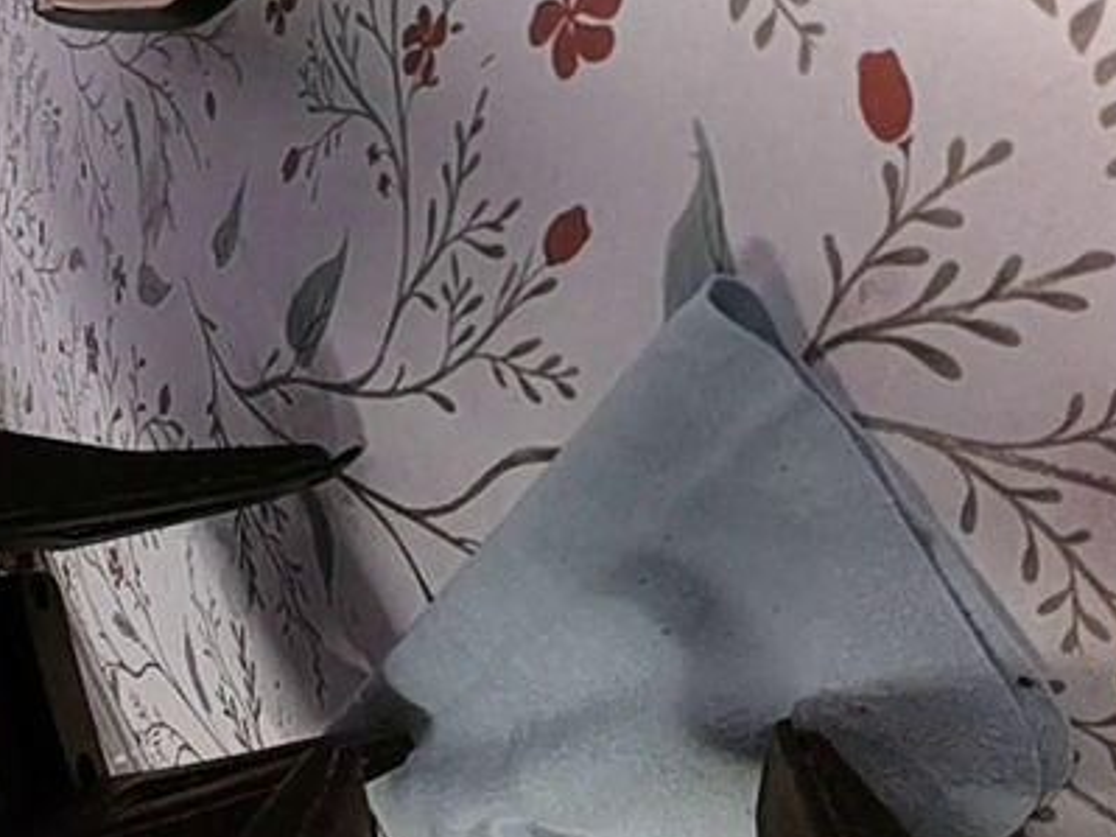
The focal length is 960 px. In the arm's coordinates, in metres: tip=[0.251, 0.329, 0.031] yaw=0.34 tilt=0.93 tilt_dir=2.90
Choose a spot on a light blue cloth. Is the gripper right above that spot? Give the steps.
Light blue cloth: at (720, 566)
Spot straight below the gripper: (698, 722)
Offset right in the picture ≈ 0.003 m
Offset up in the picture ≈ 0.021 m
Picture right, in the arm's axes = (cos(yaw), sin(yaw)) = (cos(0.34), sin(0.34)) = (0.943, 0.333)
Picture up, in the arm's axes = (-sin(yaw), cos(yaw)) = (-0.333, 0.943)
Move = offset right · picture right + offset up · picture up = 0.003 · (0.943, 0.333) + 0.021 · (-0.333, 0.943) = (-0.004, 0.021) m
New position = tip + move = (0.251, 0.329) + (-0.004, 0.021) = (0.247, 0.350) m
Length of the move = √((-0.004)² + 0.021²) = 0.021 m
Lined up (within 0.02 m)? 0.021 ≥ 0.02, so no
